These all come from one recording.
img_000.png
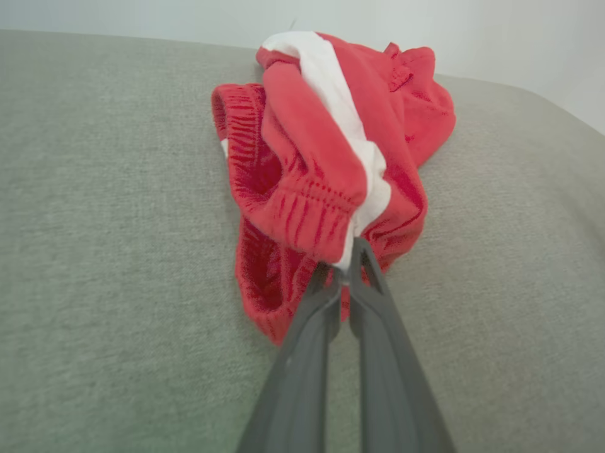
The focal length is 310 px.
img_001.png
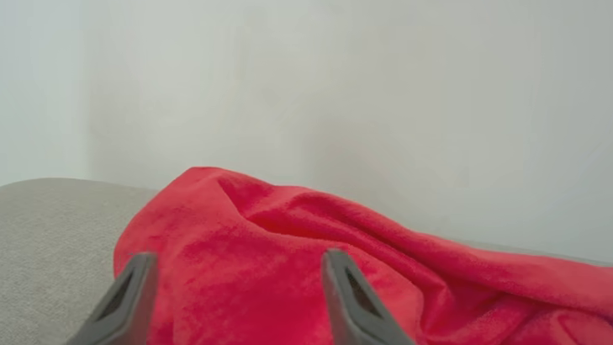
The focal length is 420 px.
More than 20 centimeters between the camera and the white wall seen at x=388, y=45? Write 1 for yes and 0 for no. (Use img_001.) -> 1
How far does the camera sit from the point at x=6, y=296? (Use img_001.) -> 24.9 centimeters
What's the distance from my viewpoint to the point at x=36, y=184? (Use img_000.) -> 15.8 centimeters
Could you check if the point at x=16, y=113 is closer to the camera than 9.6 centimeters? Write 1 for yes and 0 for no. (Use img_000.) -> 0
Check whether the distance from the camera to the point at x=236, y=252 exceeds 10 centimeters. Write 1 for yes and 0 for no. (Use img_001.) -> 1
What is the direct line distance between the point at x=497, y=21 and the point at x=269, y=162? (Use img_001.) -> 29.0 centimeters
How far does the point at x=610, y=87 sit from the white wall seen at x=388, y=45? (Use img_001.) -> 20.0 centimeters
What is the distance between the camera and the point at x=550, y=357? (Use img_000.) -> 14.3 centimeters
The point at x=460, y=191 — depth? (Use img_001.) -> 47.8 centimeters
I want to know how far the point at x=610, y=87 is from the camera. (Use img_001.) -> 40.3 centimeters
